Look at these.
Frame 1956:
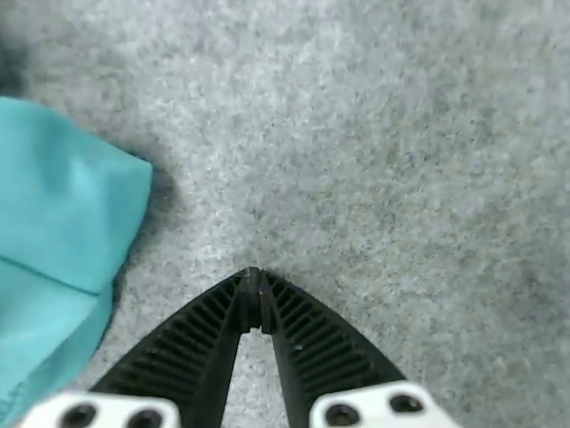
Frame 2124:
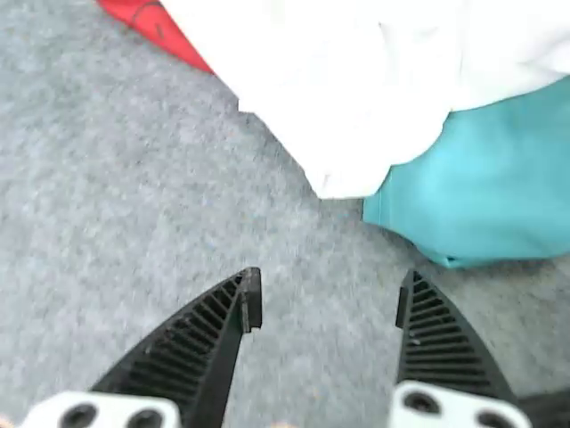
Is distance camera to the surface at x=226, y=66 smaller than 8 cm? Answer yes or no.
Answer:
no
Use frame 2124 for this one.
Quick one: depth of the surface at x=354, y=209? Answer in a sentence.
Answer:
The camera is 20.3 cm from the surface at x=354, y=209.
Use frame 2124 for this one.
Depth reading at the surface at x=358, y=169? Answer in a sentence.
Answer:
I'd estimate 17.6 cm.
